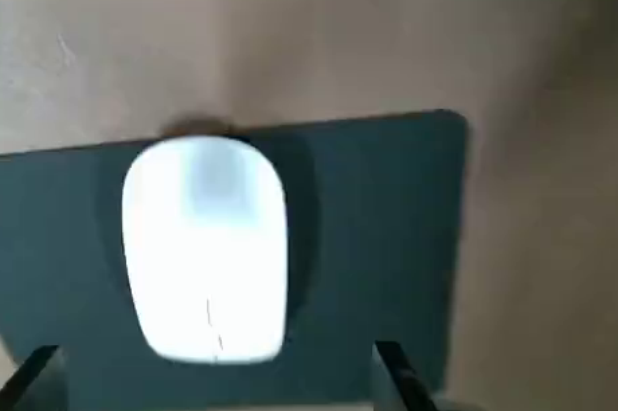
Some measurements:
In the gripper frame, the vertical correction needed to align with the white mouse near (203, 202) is 3.9 cm up.
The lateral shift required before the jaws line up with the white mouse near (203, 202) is 0.8 cm to the left.
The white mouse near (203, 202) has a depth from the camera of 17.8 cm.
